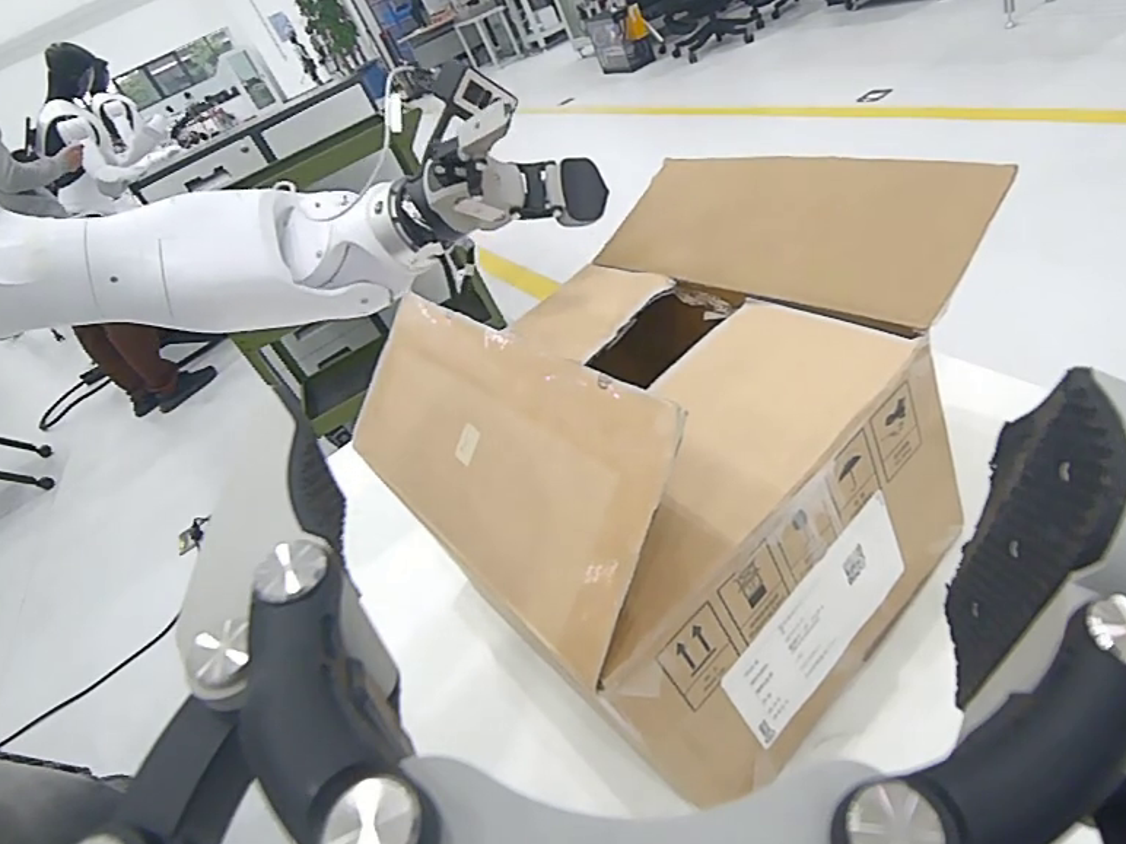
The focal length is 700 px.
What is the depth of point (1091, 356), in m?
1.37
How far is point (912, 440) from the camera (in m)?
0.36
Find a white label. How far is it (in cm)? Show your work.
Location: (811, 605)
Edge pixels: (741, 718), (893, 529)
Span in the image = √((893 - 741)² + (718 - 529)²) = 243 px
Actual span ≈ 12.5 cm
Distance from the camera = focal length × actual span / span in the image = 700 × 12.5 / 243 = 36.0 cm
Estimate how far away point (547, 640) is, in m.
0.30
